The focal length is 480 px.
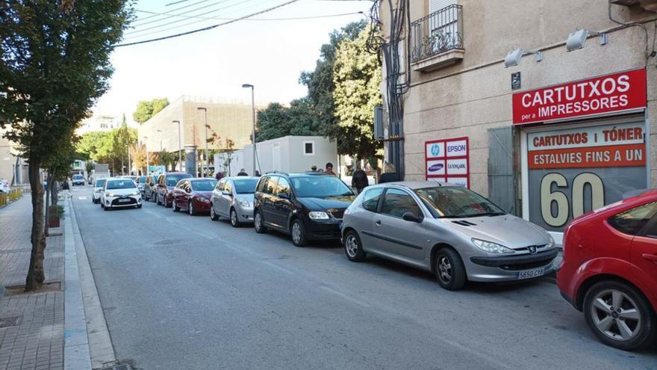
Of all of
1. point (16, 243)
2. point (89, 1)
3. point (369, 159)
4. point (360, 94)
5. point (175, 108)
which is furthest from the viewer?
point (175, 108)

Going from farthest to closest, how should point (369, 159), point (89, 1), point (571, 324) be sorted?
point (369, 159), point (89, 1), point (571, 324)

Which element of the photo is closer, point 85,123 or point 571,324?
point 571,324

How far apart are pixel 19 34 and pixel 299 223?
20.6 ft

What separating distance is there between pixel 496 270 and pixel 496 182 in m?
5.38

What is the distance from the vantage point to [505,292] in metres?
6.66

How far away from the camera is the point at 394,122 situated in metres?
14.7

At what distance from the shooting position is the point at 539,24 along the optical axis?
33.2 feet

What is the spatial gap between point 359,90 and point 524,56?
18259 mm

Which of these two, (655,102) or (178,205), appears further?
(178,205)

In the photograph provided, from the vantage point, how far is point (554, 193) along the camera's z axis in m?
10.3

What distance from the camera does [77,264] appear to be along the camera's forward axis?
9125 millimetres

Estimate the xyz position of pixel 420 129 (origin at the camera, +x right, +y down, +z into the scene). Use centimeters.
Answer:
(260, -156, 1359)

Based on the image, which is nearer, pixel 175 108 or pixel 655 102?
pixel 655 102

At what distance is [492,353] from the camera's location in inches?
174

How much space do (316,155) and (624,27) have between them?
27163mm

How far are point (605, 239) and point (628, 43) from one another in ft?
18.6

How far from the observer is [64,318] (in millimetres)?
5711

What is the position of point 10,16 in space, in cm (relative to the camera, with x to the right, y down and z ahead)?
(-419, -221, 635)

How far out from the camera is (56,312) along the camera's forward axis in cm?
599

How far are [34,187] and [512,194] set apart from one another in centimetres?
935

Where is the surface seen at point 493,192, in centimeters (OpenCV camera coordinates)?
(389, 18, 1139)

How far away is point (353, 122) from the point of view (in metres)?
28.6
